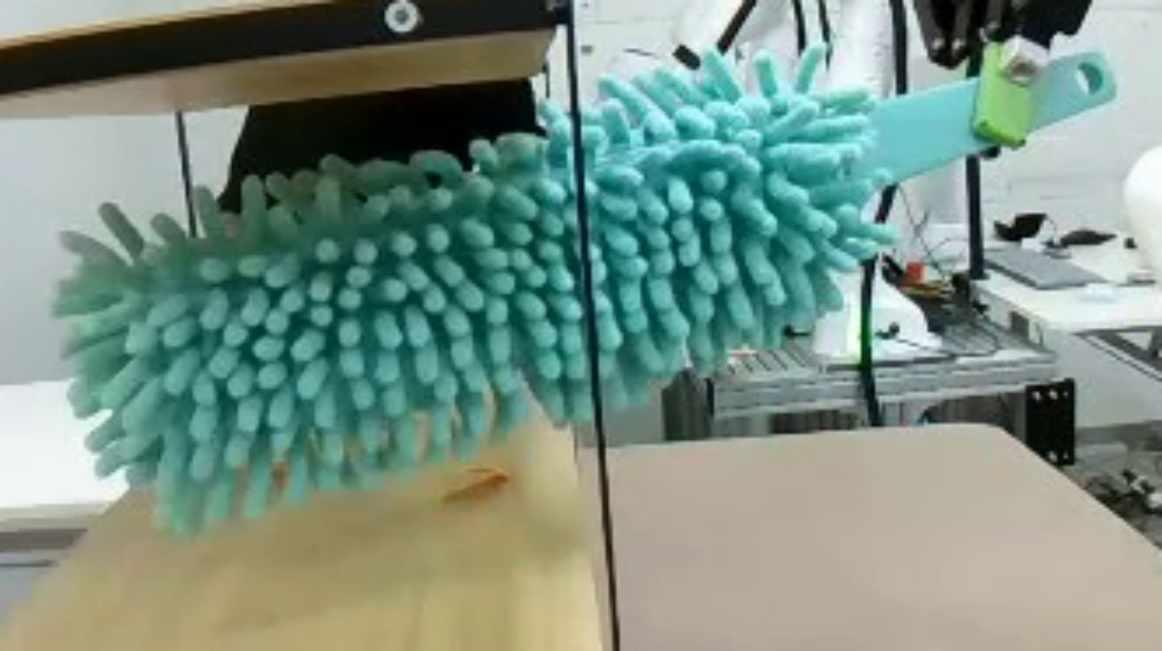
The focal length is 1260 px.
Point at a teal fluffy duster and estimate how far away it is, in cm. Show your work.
Pixel: (358, 327)
Edge pixels: (448, 158), (515, 426)
Size in pixels = sqrt((515 - 448)^2 + (426 - 158)^2) = 276 px
True size: about 8.3 cm
Distance = focal length * true size / size in pixels = 1260 * 8.3 / 276 = 37.9 cm
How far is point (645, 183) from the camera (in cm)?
37.2
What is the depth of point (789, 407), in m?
2.027
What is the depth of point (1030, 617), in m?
0.692
